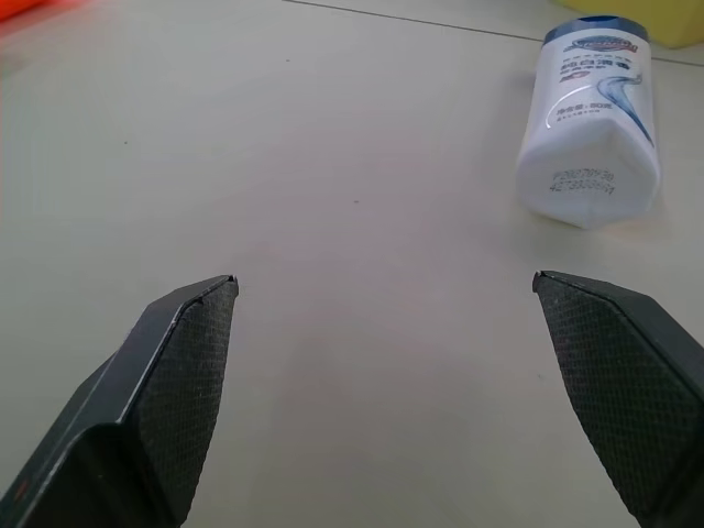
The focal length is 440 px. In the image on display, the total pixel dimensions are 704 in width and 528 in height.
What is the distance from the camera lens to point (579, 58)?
178 mm

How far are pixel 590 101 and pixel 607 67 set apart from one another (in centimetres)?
2.7

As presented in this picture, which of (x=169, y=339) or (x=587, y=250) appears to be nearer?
(x=169, y=339)

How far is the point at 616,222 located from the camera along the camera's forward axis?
159mm

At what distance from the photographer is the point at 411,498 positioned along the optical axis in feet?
0.265

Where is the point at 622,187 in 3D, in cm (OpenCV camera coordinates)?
(9.7, -2.7, 15.1)

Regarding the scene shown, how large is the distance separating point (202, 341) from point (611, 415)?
7.2cm

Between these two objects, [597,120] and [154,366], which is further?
[597,120]

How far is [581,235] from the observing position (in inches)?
6.12

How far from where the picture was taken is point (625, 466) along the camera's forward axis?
0.226 ft

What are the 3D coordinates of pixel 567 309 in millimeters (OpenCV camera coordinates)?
(45, 9, 87)

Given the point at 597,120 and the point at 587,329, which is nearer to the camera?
the point at 587,329

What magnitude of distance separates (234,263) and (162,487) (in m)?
0.087

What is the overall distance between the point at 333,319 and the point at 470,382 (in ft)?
0.136

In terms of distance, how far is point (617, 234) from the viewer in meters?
0.155

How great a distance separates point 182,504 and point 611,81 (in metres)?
0.187

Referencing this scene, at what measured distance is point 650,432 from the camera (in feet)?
0.208

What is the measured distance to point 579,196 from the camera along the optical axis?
157mm

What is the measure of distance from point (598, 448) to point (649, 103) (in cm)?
14.3

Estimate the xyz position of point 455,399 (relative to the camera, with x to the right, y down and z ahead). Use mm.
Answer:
(24, 29, 93)

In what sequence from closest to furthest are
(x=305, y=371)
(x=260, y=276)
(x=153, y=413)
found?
1. (x=153, y=413)
2. (x=305, y=371)
3. (x=260, y=276)

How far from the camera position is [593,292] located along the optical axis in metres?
0.079

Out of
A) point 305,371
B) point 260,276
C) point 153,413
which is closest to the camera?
point 153,413
